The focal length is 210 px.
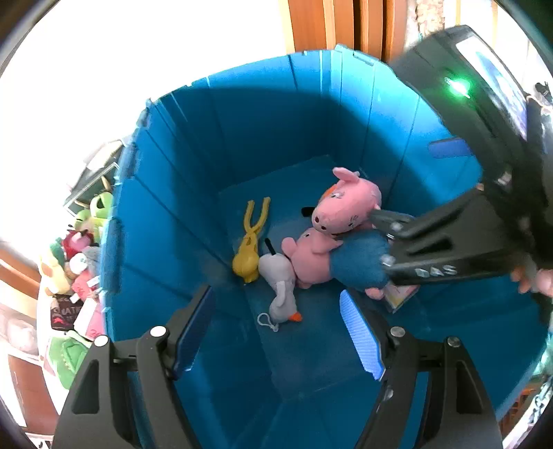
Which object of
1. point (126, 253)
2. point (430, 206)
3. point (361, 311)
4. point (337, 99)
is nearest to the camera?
point (361, 311)

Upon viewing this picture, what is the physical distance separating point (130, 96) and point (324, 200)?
0.639 metres

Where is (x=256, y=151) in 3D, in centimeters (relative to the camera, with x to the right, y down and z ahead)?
(-4.7, -19.3, 47.6)

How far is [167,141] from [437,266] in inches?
14.85

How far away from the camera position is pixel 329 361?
0.318 meters

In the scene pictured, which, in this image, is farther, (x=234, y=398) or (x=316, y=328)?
(x=316, y=328)

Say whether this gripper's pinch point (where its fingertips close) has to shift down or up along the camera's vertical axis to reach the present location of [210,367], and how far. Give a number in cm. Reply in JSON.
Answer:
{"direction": "down", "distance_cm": 9.9}

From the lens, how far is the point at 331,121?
453 millimetres

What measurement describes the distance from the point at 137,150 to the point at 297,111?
352 millimetres

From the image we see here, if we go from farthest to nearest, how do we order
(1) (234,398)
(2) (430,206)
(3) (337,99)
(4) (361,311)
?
(3) (337,99) > (2) (430,206) > (1) (234,398) > (4) (361,311)

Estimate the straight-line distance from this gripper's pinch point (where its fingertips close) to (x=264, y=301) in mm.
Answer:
275

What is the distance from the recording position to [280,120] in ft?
1.399

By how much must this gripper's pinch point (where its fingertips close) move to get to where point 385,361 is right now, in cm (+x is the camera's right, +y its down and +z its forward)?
(4.2, 1.4, -6.9)

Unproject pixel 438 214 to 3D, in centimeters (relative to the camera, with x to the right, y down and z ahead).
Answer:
(9.0, -1.1, 9.2)

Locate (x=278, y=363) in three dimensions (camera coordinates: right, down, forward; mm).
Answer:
(4, 232, 330)

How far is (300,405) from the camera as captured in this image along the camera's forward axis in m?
0.265

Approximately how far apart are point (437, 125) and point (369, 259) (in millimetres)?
218

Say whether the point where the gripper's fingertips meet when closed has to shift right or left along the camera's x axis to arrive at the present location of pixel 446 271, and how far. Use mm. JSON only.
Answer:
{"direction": "right", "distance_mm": 91}

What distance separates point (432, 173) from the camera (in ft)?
0.776

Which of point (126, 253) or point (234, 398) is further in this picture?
point (234, 398)

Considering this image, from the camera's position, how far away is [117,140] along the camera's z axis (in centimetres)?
48.9

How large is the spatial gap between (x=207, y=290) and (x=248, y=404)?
196mm

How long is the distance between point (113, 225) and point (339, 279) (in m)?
0.308

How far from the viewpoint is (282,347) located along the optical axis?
0.342m

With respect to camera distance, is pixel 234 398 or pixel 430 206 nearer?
pixel 234 398

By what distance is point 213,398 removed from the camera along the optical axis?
149 mm

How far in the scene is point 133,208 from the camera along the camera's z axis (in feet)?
0.546
